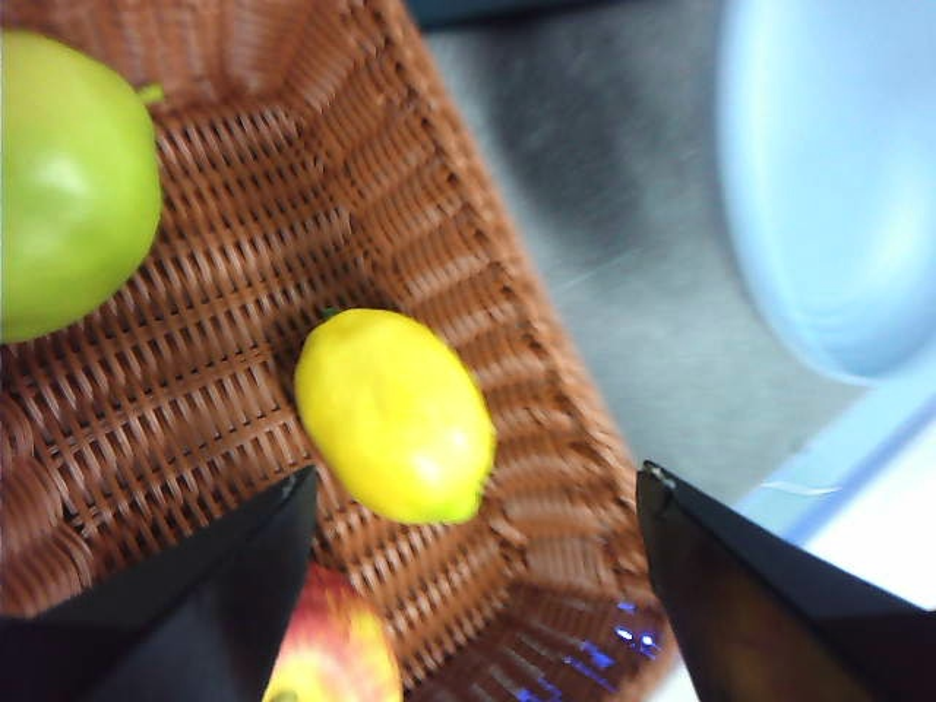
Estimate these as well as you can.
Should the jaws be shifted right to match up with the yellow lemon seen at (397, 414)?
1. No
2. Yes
1. No
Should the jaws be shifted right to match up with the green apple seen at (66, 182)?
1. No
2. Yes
1. No
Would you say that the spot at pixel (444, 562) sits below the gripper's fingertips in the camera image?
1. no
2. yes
2. yes
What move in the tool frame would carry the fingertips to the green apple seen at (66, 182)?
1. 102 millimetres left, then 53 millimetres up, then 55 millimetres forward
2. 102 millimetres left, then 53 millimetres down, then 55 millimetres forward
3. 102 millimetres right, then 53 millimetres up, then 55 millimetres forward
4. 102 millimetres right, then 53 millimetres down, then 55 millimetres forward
1. 102 millimetres left, then 53 millimetres up, then 55 millimetres forward
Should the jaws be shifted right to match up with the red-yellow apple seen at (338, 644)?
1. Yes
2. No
2. No
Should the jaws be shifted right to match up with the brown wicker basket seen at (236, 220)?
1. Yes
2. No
2. No
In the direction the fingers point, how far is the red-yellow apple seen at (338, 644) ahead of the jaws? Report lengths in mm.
22 millimetres
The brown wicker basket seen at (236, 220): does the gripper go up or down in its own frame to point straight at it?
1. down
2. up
2. up
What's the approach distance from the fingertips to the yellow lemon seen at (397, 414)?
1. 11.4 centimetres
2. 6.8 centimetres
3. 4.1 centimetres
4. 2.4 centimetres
2. 6.8 centimetres
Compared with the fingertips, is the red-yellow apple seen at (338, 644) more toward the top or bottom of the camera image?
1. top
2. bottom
2. bottom
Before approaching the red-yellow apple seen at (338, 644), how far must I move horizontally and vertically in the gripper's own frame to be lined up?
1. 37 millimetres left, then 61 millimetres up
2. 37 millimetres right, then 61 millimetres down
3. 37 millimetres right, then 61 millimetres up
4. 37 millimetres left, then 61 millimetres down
4. 37 millimetres left, then 61 millimetres down
